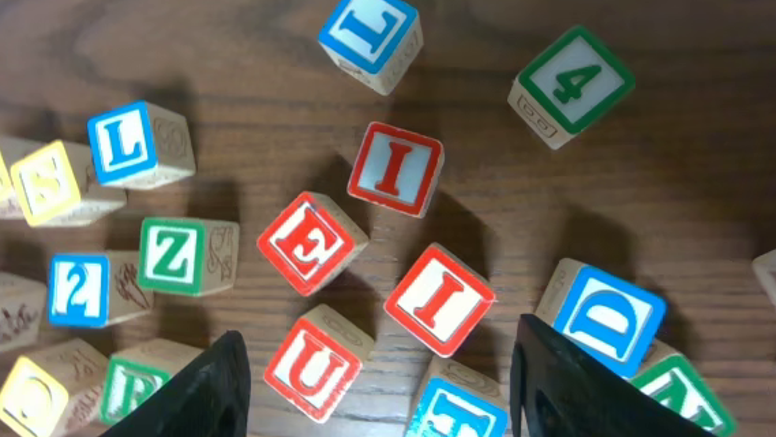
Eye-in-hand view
The side offset from the fingertips to the cube at column 574, row 81 works out to 7.3 cm right.
For the fingertips to be even with the cube at column 574, row 81, the arm must advance 8.9 cm.
